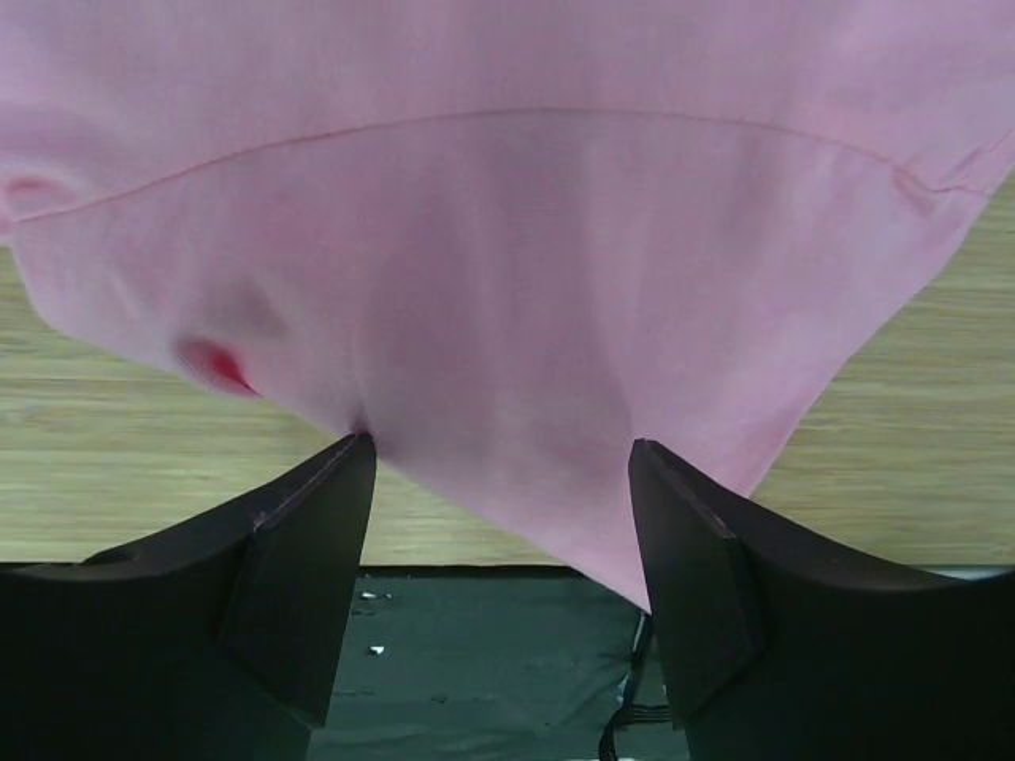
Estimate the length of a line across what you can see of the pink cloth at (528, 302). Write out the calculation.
Actual size ~ 20.9 cm
Edge pixels: (34, 302), (904, 302)
Size in the image = 904 - 34 = 870 px
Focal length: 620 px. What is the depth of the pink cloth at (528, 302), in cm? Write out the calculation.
Depth = focal length * actual size / size in the image = 620 * 20.9 / 870 = 14.9 cm
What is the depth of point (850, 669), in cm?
5.7
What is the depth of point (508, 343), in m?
0.154
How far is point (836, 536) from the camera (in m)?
0.201
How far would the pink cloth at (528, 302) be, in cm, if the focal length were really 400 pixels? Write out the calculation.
Depth = focal length * actual size / size in the image = 400 * 20.9 / 870 = 9.6 cm
